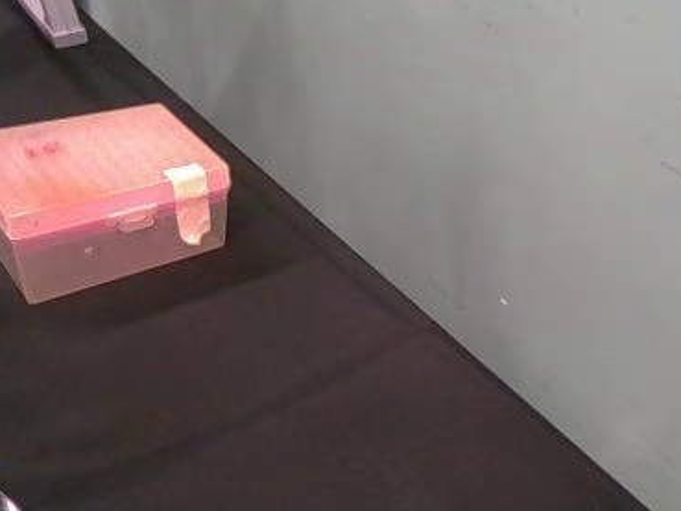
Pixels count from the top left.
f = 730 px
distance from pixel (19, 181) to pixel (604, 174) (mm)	533
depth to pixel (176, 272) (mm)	425
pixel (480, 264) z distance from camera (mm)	899
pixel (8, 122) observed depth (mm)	529
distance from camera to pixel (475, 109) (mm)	822
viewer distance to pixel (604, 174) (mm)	707
